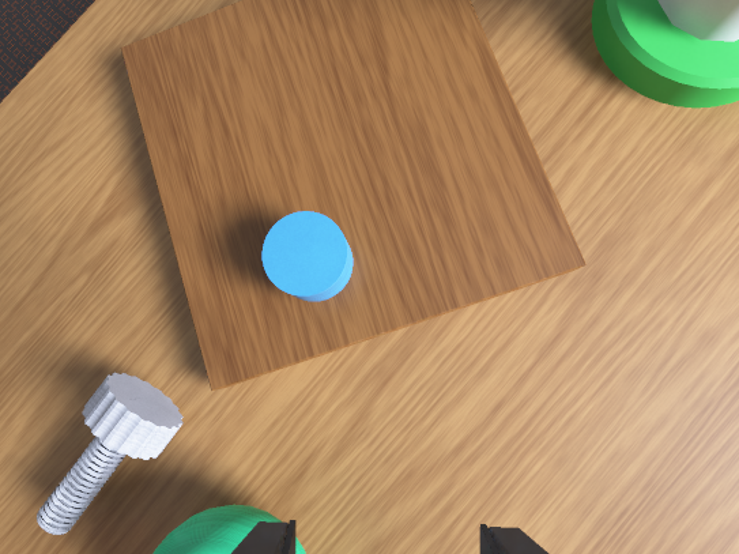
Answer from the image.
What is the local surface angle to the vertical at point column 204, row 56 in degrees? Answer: Around 90 deg.
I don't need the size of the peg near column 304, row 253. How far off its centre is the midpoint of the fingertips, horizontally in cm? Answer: Around 8.4 centimeters.
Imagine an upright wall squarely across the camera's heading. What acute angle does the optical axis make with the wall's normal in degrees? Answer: Around 81 deg.
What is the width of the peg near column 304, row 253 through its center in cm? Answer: Around 3.4 centimeters.
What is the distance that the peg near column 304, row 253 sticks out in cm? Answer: Around 2.4 centimeters.
